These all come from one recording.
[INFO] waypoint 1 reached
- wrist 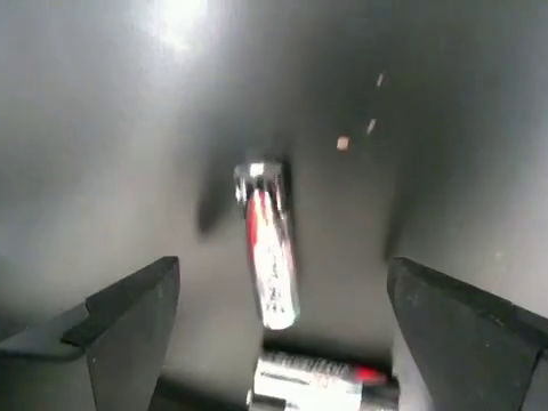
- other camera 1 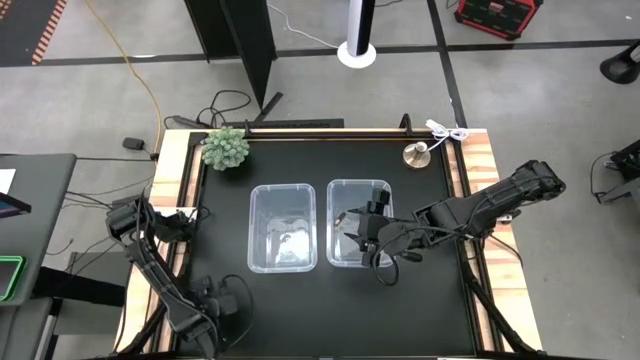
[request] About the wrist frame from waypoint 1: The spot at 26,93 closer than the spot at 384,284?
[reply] Yes.
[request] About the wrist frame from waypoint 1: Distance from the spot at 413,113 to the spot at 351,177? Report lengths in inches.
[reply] 1.0
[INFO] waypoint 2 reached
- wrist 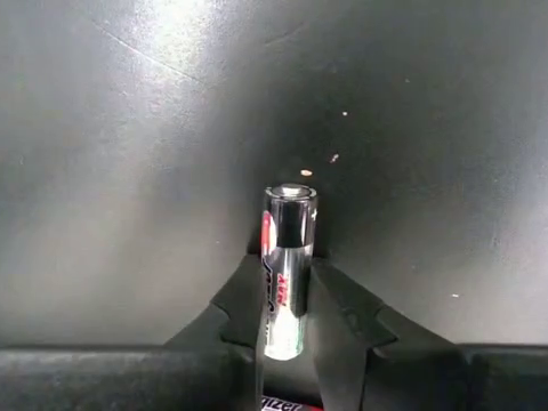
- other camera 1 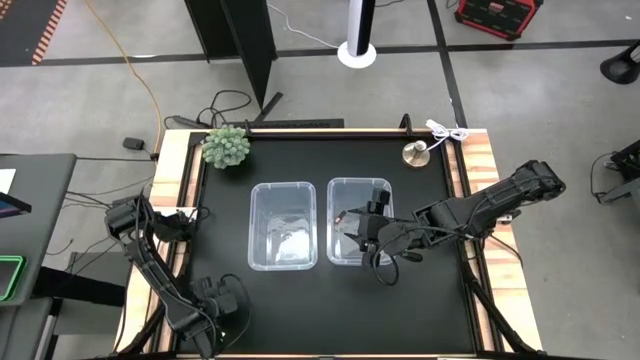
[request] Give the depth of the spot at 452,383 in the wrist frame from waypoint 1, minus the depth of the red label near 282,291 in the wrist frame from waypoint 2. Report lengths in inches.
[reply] -0.8
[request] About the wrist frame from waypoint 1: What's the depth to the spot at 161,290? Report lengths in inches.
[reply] 3.5
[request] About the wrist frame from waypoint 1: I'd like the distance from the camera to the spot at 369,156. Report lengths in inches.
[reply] 4.3
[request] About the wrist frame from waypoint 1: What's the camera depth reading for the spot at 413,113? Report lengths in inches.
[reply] 4.1
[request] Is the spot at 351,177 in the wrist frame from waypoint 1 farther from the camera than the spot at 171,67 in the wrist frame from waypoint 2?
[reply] Yes.
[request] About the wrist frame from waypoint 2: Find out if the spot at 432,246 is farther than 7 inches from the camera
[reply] No.
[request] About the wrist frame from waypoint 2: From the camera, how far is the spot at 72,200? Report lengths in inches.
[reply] 4.1
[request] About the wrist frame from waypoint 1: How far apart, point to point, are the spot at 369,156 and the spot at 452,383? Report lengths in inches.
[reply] 2.4
